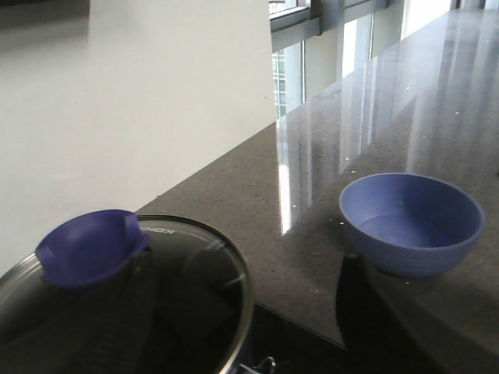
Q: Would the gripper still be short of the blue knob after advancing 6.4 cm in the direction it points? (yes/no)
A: Yes.
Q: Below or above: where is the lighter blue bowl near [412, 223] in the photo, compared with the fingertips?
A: Above.
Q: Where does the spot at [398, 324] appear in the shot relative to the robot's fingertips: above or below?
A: Below.
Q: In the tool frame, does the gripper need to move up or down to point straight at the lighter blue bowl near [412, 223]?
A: down
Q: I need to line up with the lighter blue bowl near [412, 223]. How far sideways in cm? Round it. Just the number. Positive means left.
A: -21
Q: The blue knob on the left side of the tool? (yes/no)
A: Yes.
